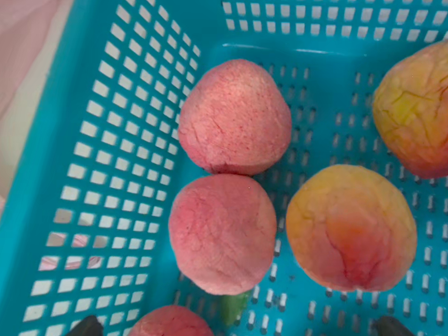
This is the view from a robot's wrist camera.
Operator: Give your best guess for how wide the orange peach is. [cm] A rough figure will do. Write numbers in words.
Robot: Six centimetres.
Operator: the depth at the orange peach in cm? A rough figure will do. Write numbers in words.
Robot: Fourteen centimetres.
